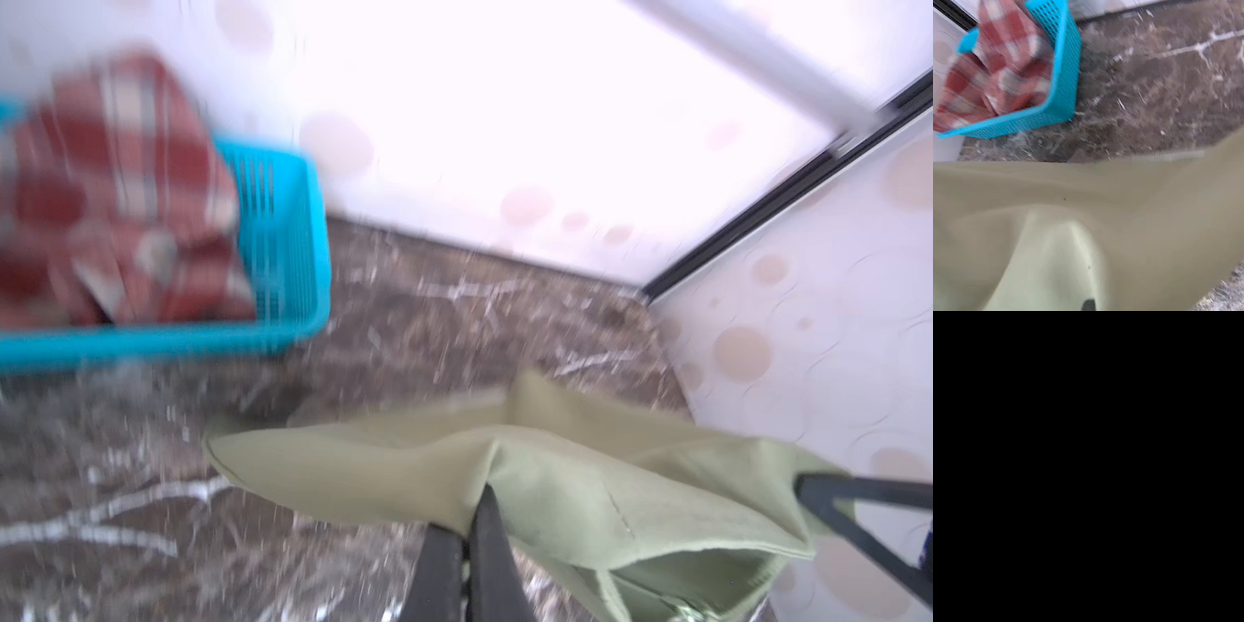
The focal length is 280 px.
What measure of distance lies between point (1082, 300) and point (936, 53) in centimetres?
83.9

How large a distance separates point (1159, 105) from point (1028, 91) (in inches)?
10.58

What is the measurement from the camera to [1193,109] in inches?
16.78

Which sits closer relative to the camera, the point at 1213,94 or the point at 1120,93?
the point at 1213,94

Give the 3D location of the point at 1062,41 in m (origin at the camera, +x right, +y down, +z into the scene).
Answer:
(-0.044, -0.187, 0.488)

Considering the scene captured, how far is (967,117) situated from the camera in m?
0.609

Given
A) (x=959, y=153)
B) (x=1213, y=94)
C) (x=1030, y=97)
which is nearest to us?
(x=1213, y=94)

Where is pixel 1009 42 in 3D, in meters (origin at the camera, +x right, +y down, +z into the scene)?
(-0.175, -0.238, 0.637)

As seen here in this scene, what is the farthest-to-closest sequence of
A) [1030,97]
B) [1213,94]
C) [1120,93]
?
[1030,97] > [1120,93] > [1213,94]

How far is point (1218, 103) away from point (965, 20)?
721 mm

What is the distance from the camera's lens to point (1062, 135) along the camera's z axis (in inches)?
22.48

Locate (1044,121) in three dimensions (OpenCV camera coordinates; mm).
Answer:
(-86, -64, 566)

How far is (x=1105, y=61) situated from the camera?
56.2 centimetres

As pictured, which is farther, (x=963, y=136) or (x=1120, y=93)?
(x=963, y=136)

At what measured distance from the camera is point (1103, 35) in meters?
0.588

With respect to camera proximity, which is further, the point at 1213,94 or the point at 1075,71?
the point at 1075,71

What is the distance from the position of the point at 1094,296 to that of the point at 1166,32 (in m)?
0.504

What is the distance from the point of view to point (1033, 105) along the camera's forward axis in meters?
0.573

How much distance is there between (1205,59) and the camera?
0.440m

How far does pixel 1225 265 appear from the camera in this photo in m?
0.116

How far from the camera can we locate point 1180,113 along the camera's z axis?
17.24 inches

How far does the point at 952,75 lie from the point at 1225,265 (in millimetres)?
724

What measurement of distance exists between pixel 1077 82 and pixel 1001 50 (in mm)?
219
